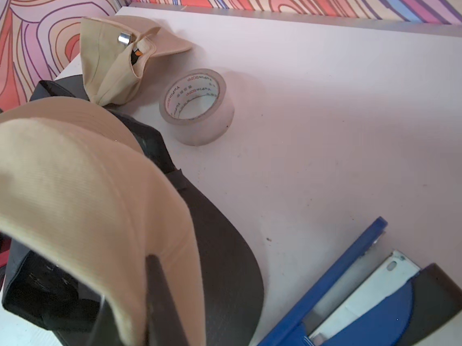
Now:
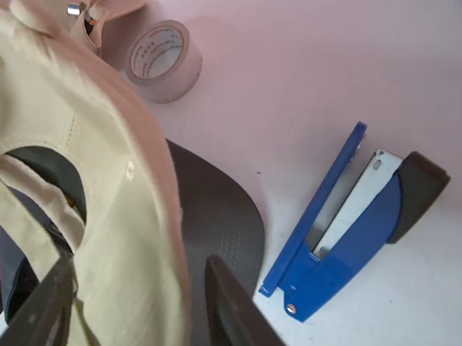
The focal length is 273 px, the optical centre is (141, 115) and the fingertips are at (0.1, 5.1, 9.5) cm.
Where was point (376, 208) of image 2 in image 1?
[383, 310]
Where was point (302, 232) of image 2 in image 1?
[301, 313]
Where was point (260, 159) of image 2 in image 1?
[273, 225]
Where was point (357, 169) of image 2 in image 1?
[370, 264]
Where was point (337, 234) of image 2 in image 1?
[337, 325]
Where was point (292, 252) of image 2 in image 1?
[287, 329]
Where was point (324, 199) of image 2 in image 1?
[329, 285]
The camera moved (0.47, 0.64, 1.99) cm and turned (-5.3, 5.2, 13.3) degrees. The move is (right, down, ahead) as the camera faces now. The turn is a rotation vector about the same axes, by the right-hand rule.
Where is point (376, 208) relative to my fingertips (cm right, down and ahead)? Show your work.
In image 1: (383, 310)
Lens distortion: small, but non-square pixels can throw off triangulation
Estimated depth ~ 20.2 cm
Right of the camera ~ 17.5 cm
Down from the camera ~ 6.4 cm
From the fingertips = (right, down, depth) - fingertips = (17.5, 6.4, 20.2) - (0.1, 5.1, 9.5) = (17.4, 1.3, 10.7) cm
Between the fingers? no
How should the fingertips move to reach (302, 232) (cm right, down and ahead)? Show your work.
In image 1: (301, 313)
Lens distortion: small
Corrected for the turn = (301, 313) rotated by (5.3, -5.2, -13.3) degrees = (296, 234)
Parallax in x = 296 - 302 = -6 px, too small to triangulate
Estimated depth ~ 21.8 cm
Right of the camera ~ 13.0 cm
Down from the camera ~ 8.7 cm
From the fingertips = (right, down, depth) - fingertips = (13.0, 8.7, 21.8) - (0.1, 5.1, 9.5) = (12.9, 3.6, 12.3) cm
Between the fingers? no
